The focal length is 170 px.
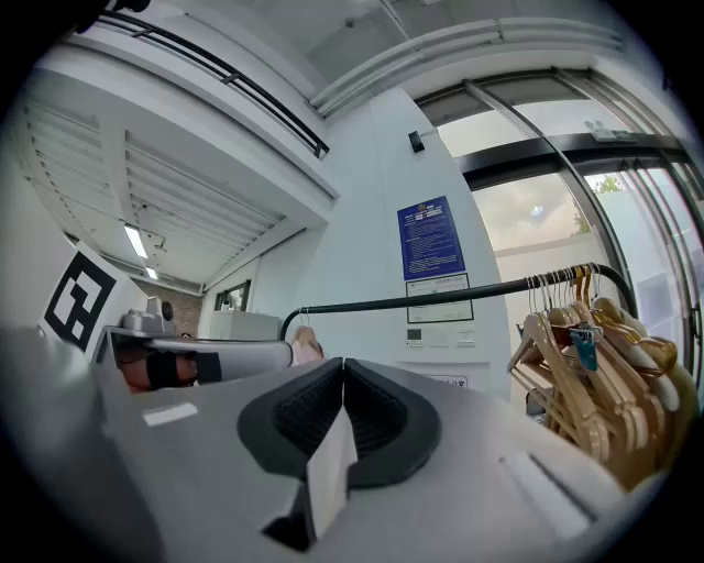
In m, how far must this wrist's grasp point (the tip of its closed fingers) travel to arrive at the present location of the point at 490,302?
0.752

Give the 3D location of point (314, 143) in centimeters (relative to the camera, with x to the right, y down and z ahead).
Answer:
(-46.2, -173.1, 176.6)

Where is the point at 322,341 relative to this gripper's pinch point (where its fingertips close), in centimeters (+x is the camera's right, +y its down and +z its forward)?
(-17.5, 36.6, 95.5)

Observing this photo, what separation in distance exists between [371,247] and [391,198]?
1.223 ft

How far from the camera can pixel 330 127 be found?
2.195m

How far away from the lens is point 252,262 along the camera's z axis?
2320mm

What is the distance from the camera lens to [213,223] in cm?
171.3

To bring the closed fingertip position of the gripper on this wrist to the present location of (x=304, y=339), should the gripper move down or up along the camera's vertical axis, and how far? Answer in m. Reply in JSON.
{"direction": "down", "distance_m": 0.148}

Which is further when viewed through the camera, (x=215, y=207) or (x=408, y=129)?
(x=215, y=207)

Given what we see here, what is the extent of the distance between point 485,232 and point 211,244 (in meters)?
3.259

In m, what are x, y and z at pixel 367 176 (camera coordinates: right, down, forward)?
(0.146, -0.842, 1.245)

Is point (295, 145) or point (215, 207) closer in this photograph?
point (295, 145)

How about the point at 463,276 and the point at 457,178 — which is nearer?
the point at 463,276

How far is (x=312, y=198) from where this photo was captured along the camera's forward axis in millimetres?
1266

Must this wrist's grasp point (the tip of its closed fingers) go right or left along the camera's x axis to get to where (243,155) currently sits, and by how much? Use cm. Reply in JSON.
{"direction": "left", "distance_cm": 66.2}

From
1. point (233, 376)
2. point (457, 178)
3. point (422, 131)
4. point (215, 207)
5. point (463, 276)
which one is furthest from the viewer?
point (215, 207)

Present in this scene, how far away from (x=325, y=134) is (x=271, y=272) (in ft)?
7.665

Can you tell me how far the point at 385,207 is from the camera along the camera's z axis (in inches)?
41.12

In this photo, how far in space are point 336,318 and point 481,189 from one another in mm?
1451

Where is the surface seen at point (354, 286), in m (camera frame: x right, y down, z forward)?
(0.028, 0.049, 1.027)

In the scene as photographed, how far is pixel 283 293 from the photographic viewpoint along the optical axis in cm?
152.6

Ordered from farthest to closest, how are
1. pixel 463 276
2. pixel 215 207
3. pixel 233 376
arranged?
1. pixel 215 207
2. pixel 463 276
3. pixel 233 376

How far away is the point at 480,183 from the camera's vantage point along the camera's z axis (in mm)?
987

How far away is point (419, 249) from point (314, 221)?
93.9 centimetres

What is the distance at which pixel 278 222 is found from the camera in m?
1.759

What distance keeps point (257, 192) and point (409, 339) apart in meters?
1.352

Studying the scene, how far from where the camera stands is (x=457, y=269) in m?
0.688
